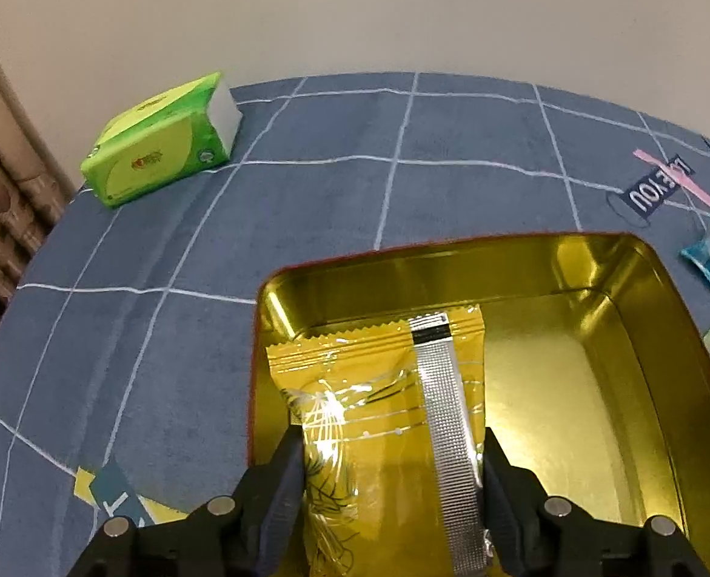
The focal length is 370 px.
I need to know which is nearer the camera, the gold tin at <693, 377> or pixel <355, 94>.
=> the gold tin at <693, 377>
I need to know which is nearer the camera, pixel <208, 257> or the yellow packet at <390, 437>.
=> the yellow packet at <390, 437>
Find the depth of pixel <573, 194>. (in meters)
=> ~0.220 m
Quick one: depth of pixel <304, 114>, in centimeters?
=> ~32.1 cm
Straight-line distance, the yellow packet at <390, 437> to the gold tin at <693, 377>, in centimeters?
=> ~12.9 cm
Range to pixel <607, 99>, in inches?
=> ~11.9 in
